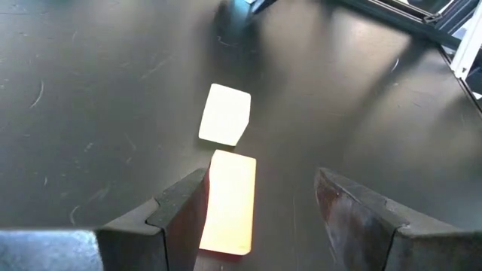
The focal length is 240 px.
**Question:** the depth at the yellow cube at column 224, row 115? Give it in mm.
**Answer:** 163

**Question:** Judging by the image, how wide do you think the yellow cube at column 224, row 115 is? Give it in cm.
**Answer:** 3.1

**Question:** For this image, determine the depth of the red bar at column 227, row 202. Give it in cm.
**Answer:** 14.2

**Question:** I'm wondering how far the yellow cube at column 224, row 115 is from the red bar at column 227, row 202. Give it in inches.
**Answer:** 2.2

